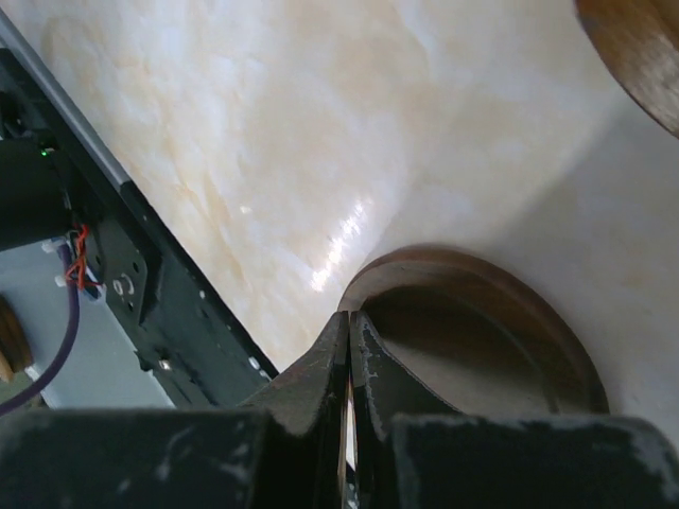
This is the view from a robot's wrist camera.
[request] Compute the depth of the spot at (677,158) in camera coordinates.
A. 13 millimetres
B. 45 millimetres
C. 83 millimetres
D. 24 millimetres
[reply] C
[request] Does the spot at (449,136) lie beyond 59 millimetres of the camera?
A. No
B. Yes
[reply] B
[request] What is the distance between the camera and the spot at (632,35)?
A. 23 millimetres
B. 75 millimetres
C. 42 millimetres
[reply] B
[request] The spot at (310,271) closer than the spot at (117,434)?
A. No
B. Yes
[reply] A
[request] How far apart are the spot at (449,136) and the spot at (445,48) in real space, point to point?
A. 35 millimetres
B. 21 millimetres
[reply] B
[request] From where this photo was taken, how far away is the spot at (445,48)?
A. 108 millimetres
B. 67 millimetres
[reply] A
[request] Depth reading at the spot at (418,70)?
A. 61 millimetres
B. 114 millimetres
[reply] B
